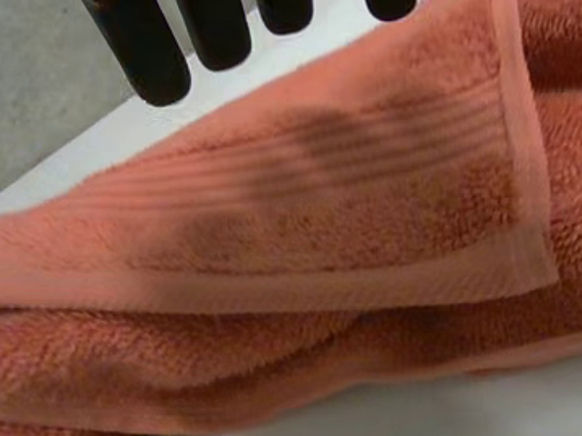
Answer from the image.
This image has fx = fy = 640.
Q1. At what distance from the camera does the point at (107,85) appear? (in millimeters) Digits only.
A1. 575

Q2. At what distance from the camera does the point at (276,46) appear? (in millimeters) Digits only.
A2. 457

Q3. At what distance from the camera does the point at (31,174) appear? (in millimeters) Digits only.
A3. 550

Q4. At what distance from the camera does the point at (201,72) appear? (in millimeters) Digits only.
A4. 510

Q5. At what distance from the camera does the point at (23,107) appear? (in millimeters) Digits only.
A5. 549

